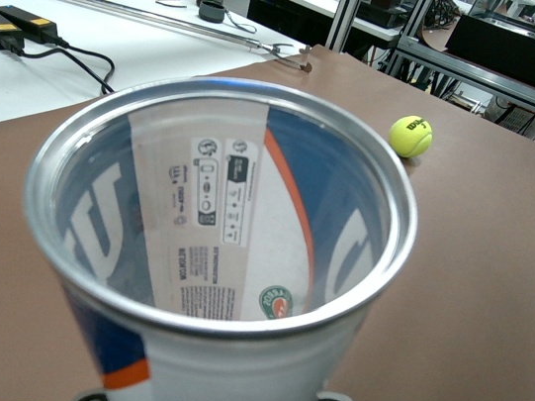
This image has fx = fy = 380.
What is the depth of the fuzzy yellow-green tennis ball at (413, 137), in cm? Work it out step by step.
True span ≈ 6.8 cm
Endpoints: (389, 137), (431, 137)
Span in the image = 431 - 389 = 42 px
Depth = focal length × true span / span in the image = 380 × 6.8 / 42 = 61.5 cm
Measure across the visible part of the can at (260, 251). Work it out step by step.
True span ≈ 8.5 cm
Endpoints: (82, 332), (409, 184)
Span in the image = √((409 - 82)² + (332 - 184)²) = 359 px
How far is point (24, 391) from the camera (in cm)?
25.3
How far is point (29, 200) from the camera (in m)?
0.082
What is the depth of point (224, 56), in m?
0.849
